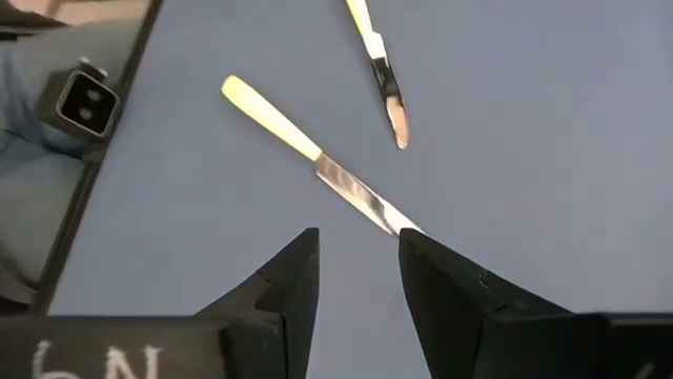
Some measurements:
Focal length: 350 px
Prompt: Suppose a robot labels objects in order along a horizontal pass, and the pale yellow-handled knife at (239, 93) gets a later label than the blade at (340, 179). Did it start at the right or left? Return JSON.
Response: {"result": "right"}

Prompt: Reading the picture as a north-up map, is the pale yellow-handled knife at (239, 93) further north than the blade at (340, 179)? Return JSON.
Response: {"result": "yes"}

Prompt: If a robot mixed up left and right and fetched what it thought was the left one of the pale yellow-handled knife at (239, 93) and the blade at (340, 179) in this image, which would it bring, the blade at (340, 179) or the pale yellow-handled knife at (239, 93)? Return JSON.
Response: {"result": "the blade"}

